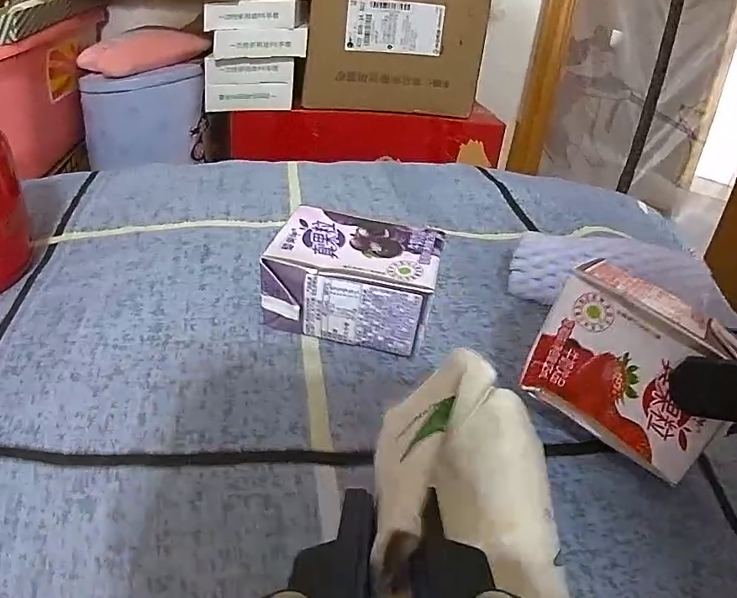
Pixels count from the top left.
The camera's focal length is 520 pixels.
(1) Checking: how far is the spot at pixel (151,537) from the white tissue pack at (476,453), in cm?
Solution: 10.1 cm.
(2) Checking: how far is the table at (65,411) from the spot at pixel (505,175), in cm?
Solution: 35.8 cm.
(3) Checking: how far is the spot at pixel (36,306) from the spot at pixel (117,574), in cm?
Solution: 15.8 cm.
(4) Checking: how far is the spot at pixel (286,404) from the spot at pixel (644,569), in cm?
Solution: 14.3 cm.
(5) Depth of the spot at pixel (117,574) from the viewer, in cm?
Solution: 12.3 cm.
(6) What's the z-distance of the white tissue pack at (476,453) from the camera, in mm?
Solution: 135 mm.
